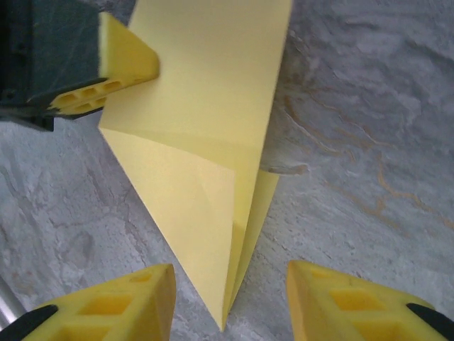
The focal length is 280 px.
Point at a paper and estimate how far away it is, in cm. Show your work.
Location: (185, 131)
Edges: (114, 152), (258, 164)
Size in pixels = √((258 - 114)² + (164 - 152)²) = 144 px
True size ≈ 8.5 cm
Depth = focal length · true size / size in pixels = 280 · 8.5 / 144 = 16.5 cm
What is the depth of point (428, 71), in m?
0.148
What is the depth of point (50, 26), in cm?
13.6
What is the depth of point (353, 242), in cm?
14.4
